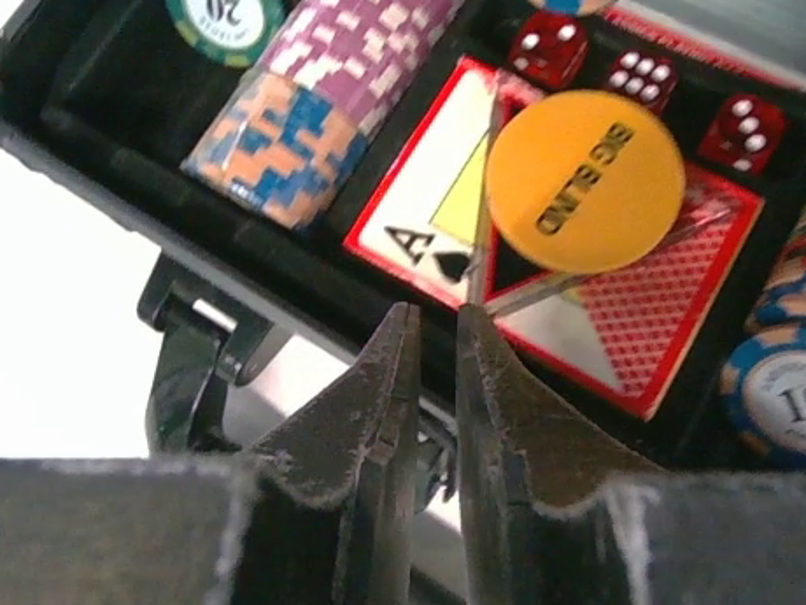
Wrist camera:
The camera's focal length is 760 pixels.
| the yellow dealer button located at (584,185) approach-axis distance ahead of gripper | 44 mm |
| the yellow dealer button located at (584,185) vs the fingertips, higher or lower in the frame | higher |
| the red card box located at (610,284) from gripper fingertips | 59 mm |
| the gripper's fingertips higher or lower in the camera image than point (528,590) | higher |
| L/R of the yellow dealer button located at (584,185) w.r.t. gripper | right |
